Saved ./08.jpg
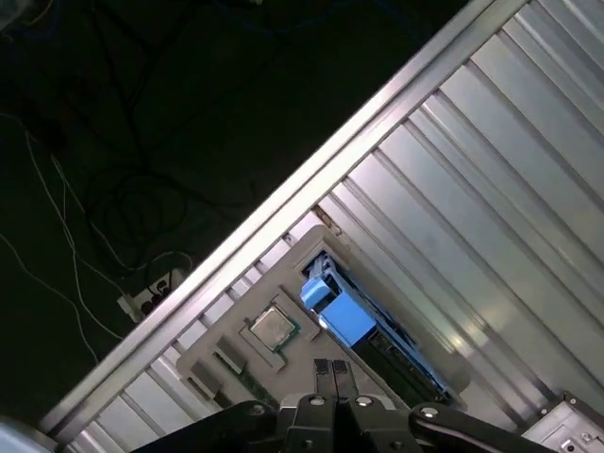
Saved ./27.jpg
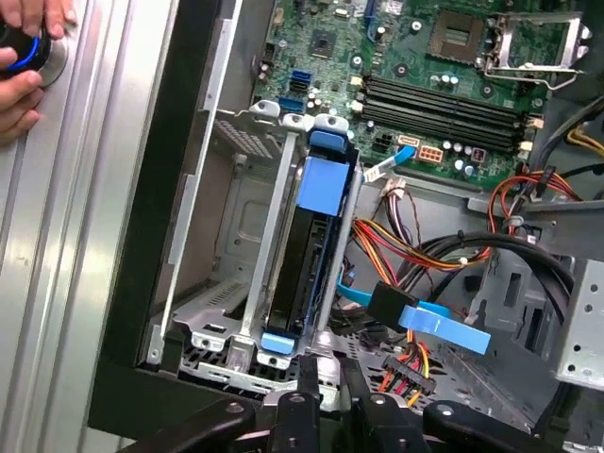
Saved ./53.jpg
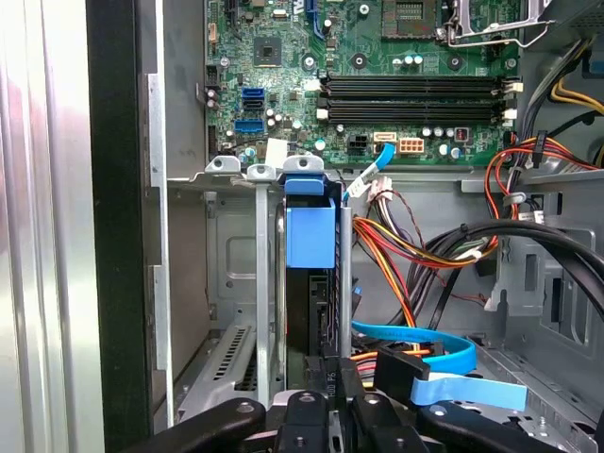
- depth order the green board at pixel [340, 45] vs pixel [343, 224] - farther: the green board at pixel [340, 45]
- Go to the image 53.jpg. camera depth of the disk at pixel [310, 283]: 16.8 cm
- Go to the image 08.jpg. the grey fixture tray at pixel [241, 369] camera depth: 34.7 cm
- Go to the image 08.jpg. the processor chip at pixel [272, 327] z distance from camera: 35.4 cm
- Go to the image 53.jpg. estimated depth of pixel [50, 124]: 31.5 cm
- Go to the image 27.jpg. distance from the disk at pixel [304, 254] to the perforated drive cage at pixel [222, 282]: 14.5 cm
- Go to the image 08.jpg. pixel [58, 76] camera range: 118.3 cm
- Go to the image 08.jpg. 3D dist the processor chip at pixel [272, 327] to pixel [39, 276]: 126.2 cm
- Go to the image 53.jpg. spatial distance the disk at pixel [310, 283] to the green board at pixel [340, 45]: 21.3 cm
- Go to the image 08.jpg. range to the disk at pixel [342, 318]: 21.0 cm
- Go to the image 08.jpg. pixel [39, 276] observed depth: 126.4 cm
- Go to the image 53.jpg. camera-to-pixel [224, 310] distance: 32.2 cm
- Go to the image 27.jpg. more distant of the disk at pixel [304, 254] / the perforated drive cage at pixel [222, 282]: the perforated drive cage
